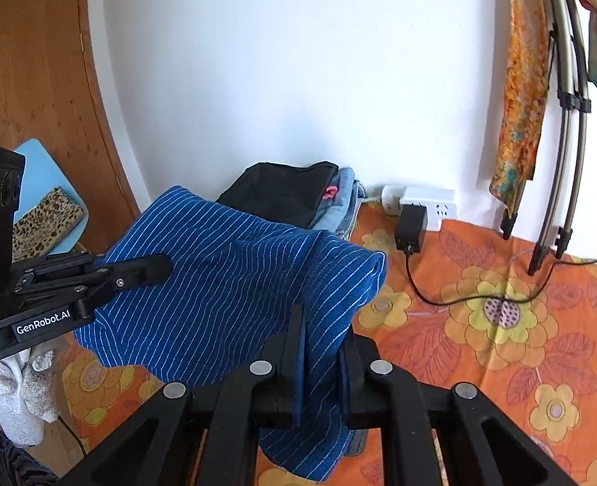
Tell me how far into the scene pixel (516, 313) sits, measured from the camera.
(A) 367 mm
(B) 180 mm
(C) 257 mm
(C) 257 mm
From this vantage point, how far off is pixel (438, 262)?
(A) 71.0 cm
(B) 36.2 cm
(B) 36.2 cm
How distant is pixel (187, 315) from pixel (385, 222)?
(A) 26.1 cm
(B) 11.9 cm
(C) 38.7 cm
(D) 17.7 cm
(C) 38.7 cm
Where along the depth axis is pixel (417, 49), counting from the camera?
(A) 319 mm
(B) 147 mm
(A) 319 mm
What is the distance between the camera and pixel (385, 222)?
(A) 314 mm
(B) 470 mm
(B) 470 mm
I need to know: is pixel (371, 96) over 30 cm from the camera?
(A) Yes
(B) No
(A) Yes
